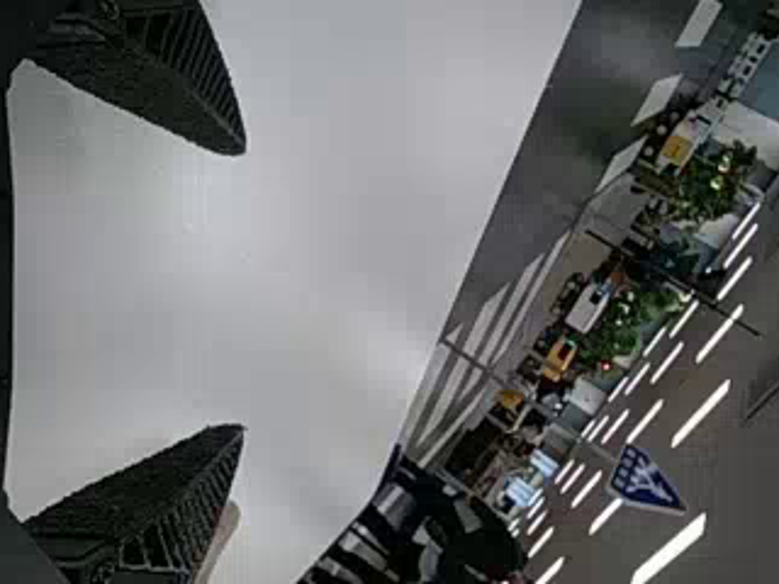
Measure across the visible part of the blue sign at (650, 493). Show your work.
Real size ~ 41.6 cm
Edges: (620, 463), (670, 513)
Apparent size = sqrt((670 - 620)**2 + (513 - 463)**2) = 71 px
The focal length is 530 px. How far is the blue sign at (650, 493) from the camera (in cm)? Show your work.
Depth = focal length * real size / apparent size = 530 * 41.6 / 71 = 310.5 cm
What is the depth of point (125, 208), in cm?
20.1
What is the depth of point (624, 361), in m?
7.890
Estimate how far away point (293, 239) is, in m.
0.304
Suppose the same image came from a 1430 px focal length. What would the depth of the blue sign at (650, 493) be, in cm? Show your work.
Depth = focal length * real size / apparent size = 1430 * 41.6 / 71 = 837.9 cm
